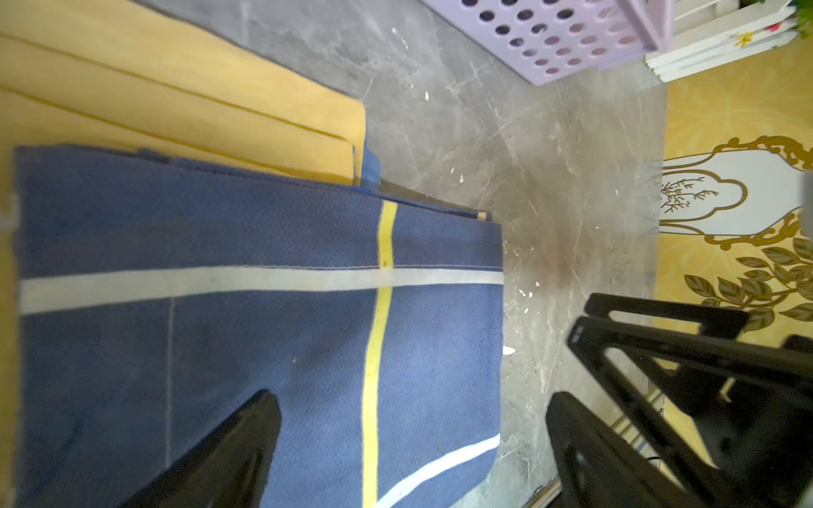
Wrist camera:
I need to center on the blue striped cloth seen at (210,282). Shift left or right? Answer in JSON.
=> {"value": "left"}
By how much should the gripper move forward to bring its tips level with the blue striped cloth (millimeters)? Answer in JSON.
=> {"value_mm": 19}
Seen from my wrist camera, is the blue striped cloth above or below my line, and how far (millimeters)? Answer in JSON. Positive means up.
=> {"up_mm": 34}
